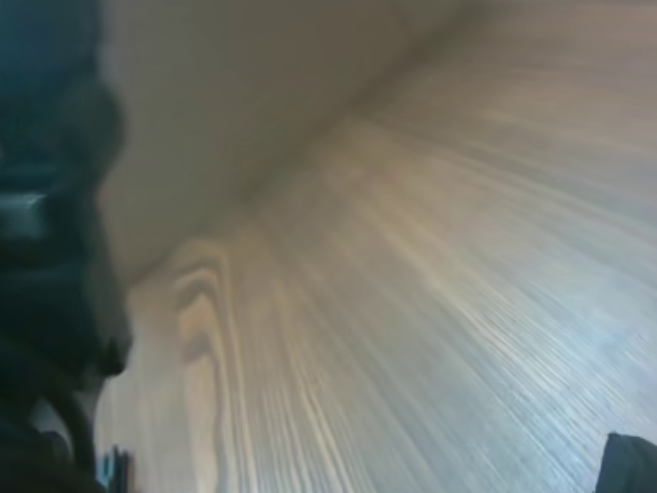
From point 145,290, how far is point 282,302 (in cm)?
35.4

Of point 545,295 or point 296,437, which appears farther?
point 296,437

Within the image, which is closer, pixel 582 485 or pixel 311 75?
pixel 582 485

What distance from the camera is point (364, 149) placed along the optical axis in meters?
0.748

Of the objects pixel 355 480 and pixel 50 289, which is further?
pixel 355 480

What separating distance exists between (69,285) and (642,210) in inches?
15.52

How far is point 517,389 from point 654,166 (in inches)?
8.33

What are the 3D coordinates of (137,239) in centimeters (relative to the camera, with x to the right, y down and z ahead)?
(-30.4, -1.0, 89.1)

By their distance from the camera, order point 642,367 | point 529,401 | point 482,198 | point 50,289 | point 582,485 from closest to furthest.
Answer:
point 50,289 → point 582,485 → point 642,367 → point 529,401 → point 482,198

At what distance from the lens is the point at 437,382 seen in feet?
1.316

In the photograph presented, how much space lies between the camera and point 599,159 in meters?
0.463

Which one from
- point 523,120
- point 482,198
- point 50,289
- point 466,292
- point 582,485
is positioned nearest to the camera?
point 50,289

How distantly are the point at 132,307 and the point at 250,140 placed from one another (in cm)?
31.6

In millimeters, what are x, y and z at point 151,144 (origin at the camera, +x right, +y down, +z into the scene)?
(-264, -152, 835)

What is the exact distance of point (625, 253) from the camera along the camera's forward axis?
0.381m

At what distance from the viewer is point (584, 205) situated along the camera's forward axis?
1.431ft

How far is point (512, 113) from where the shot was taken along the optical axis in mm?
593

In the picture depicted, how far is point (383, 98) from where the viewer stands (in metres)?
0.835

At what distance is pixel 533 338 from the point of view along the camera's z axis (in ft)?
1.242

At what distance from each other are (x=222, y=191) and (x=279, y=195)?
12.7cm

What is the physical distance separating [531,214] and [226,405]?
0.336m

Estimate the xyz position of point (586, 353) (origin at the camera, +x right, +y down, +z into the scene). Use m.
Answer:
(0.165, 0.069, 0.346)

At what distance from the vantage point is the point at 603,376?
32.9cm
